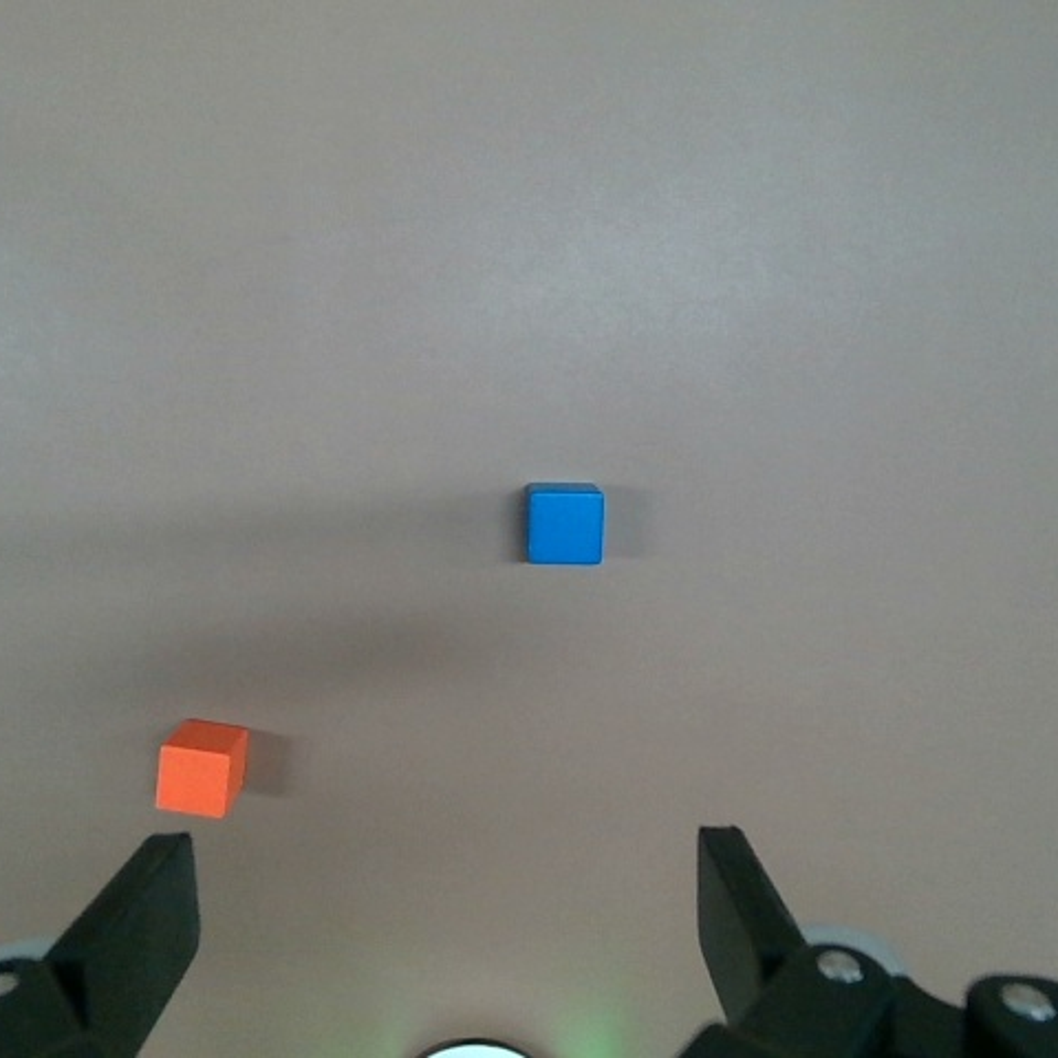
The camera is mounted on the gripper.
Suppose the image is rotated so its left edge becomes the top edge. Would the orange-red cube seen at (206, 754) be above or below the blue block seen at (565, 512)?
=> above
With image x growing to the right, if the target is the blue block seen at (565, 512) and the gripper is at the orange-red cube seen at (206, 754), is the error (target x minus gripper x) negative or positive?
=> positive
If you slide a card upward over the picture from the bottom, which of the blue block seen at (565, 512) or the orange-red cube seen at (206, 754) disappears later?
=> the blue block
